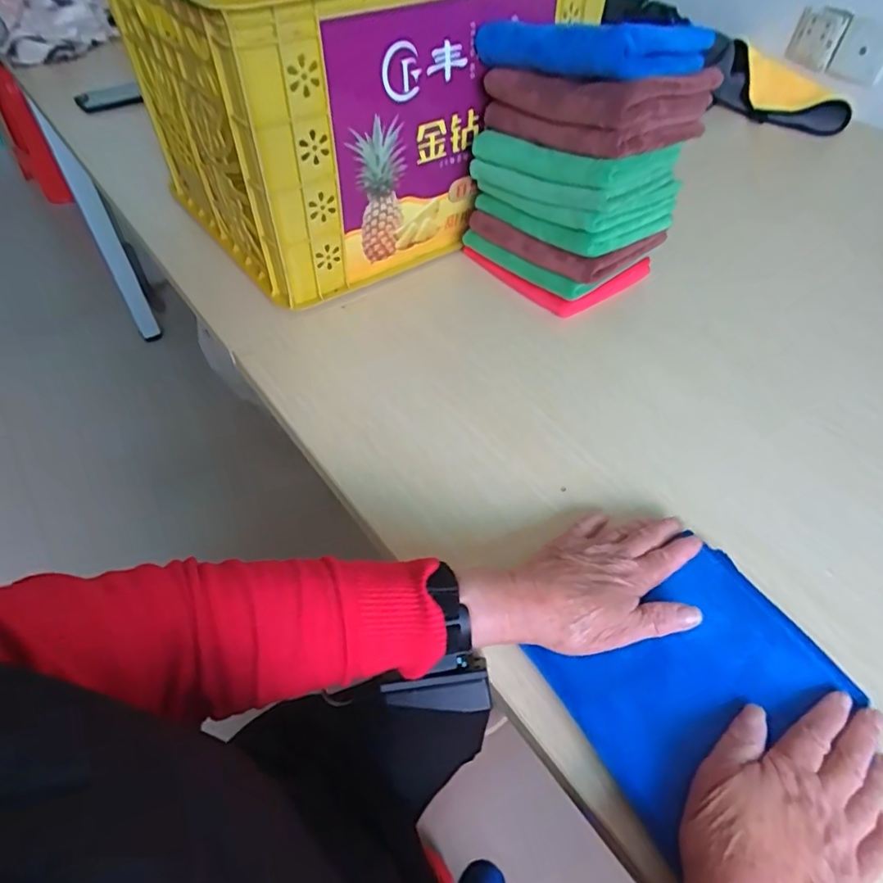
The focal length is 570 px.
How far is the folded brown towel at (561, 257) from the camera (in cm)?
67.8
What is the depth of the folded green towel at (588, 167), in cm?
62.0
